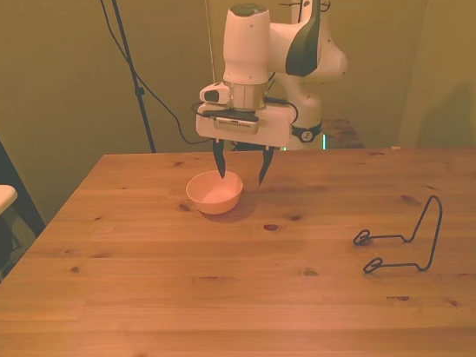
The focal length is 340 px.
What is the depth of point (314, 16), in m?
0.684
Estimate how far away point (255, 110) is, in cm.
67.4
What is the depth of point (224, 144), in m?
0.741
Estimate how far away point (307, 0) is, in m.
0.698
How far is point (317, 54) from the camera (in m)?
0.665
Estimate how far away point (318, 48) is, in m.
0.664
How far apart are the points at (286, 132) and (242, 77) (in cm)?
13.6
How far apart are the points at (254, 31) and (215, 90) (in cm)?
13.3
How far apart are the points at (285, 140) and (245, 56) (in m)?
0.179
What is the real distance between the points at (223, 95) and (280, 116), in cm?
11.8
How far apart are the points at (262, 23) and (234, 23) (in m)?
0.050
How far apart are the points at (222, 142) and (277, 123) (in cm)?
13.0
